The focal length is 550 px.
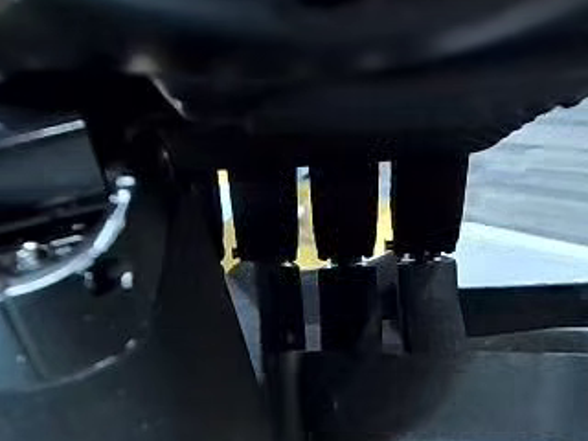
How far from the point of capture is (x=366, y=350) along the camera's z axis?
0.345 feet

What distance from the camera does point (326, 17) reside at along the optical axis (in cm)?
5.2

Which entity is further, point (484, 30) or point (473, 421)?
point (473, 421)

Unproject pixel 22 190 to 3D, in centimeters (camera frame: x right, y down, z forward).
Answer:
(-2.9, -0.3, 5.9)

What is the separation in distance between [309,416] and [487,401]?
0.032 m

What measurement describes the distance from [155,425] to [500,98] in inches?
2.11

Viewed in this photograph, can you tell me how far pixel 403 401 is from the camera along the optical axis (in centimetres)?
9.6

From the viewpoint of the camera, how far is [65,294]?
0.176ft

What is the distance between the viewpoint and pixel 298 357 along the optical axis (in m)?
0.102

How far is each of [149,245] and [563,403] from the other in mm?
72

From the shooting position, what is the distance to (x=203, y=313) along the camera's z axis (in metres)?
0.066

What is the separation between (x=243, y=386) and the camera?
7.2 centimetres

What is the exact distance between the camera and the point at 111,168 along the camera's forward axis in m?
0.062

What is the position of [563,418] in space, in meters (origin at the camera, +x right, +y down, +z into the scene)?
(0.045, 0.033, 0.090)

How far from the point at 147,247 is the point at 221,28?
2.3cm

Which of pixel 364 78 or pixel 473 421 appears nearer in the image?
pixel 364 78

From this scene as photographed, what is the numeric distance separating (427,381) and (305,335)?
28mm

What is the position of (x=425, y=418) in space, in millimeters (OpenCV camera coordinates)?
(23, 35, 95)

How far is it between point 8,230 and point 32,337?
0.045 ft

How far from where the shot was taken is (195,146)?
7.4cm

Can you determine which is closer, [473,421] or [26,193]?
[26,193]
